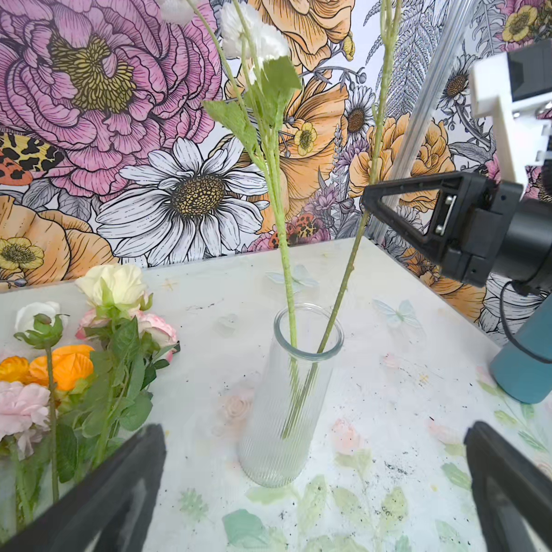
In image pixels, stepping by dx = x of the pink flower at pixel (x=10, y=409) minus x of the vase moves you which way, left or right?
=> left
If someone denied that the pink bloom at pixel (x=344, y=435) is farther from the camera than the pink flower at pixel (x=10, y=409), would they be right or wrong?
=> wrong
If this photo were rotated 90 degrees counterclockwise, would the pink flower at pixel (x=10, y=409) end up nearer the bottom or top?
=> bottom
Suppose the pink flower at pixel (x=10, y=409) were placed in the pink bloom's spot. Would it appear larger in the camera image than it does now?
=> no
If the gripper moved left, as seen from its wrist camera, would that carry it toward the pink bloom?
=> no
